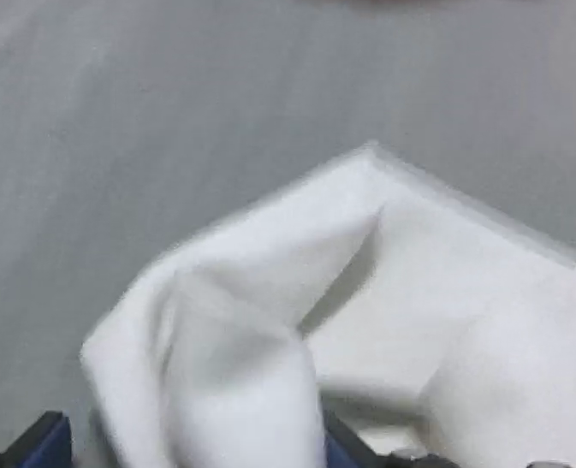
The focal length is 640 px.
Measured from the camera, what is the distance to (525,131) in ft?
0.912

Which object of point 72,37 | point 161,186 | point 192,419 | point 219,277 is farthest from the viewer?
point 72,37

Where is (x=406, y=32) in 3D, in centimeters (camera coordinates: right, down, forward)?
(6.3, -10.4, 31.7)

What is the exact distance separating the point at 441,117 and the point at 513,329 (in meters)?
0.124

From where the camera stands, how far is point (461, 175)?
0.828 feet

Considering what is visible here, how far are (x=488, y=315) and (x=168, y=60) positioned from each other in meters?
0.178

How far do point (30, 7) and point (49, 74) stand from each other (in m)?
0.066

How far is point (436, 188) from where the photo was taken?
24.5 cm

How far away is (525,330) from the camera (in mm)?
178

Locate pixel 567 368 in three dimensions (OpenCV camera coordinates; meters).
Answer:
(0.082, 0.037, 0.170)

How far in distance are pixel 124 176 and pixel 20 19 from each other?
0.132 metres

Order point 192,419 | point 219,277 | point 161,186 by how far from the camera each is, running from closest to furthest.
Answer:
1. point 192,419
2. point 219,277
3. point 161,186

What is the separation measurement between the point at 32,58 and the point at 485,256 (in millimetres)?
213

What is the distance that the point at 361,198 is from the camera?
20.5 cm

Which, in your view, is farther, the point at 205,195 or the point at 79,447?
the point at 205,195

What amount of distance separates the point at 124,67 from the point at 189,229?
10.0cm

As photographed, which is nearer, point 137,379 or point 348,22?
point 137,379

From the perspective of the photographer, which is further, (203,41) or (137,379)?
(203,41)

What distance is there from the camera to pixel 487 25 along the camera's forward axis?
1.106 feet

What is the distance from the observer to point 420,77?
0.292 metres

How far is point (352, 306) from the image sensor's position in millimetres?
190

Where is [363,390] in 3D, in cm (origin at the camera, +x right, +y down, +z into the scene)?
(2.1, 4.3, 17.3)

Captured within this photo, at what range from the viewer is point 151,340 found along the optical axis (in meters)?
0.159
